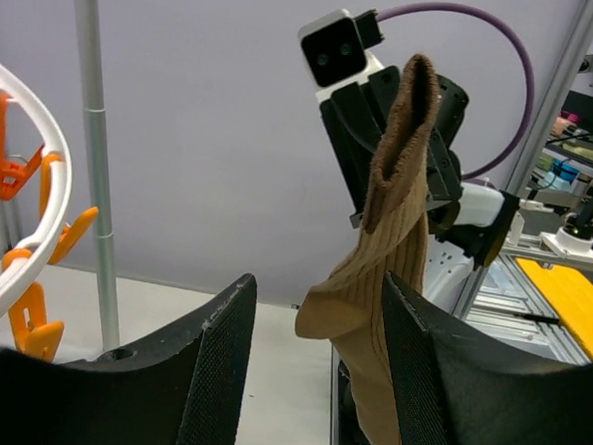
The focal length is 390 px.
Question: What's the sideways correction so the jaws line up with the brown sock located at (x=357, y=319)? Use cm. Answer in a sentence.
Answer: Seen from the wrist camera, the brown sock located at (x=357, y=319) is offset from the fingertips by 2.1 cm right.

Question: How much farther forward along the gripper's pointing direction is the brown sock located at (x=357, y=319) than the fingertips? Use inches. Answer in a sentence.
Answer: Measured along the approach axis, the fingertips are short of the brown sock located at (x=357, y=319) by 0.6 in.

